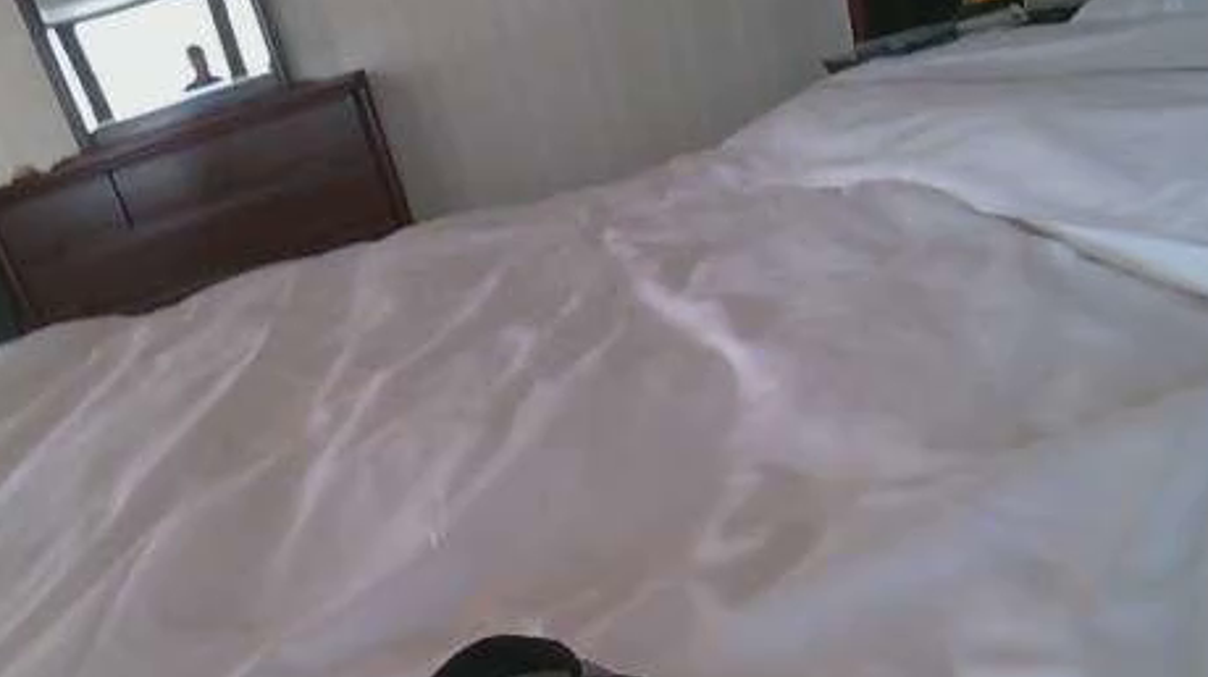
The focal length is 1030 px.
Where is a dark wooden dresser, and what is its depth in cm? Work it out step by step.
Location: (284, 174)
Edge pixels: (3, 262), (384, 143)
Apparent size = sqrt((384 - 3)^2 + (262 - 143)^2) = 399 px
Actual size ≈ 110.6 cm
Depth = focal length * actual size / apparent size = 1030 * 110.6 / 399 = 285.5 cm
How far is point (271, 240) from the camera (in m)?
2.88
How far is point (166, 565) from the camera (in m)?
0.56
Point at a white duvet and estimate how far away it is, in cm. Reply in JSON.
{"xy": [762, 421], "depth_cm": 53.9}
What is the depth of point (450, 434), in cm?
62.1
